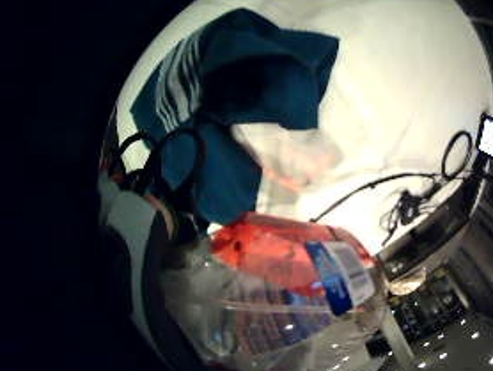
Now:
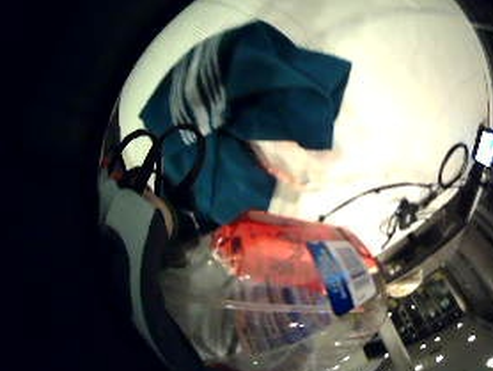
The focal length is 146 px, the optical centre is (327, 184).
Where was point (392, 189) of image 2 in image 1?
[392, 180]
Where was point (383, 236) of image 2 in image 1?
[384, 233]
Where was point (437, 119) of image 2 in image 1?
[437, 105]
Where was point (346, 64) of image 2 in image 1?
[332, 40]
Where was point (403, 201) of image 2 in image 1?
[404, 193]
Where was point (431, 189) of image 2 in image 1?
[434, 179]
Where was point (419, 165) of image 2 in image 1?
[420, 155]
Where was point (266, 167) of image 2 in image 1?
[253, 156]
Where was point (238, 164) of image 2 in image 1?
[223, 153]
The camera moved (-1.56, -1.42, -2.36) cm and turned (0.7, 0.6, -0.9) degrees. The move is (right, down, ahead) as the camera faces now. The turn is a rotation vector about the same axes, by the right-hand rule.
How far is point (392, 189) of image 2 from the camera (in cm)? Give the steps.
Same point in image 1: (392, 180)
Lens distortion: small
Without the rotation = (392, 180) rotated by (-0.7, -0.6, 0.9) degrees = (390, 183)
Parallax in y = 183 − 189 = -6 px, too small to triangulate
Depth by eye ≈ 30.9 cm
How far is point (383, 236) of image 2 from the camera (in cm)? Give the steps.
Same point in image 1: (384, 233)
Lens distortion: too large to triangulate
Depth by eye ≈ 41.4 cm
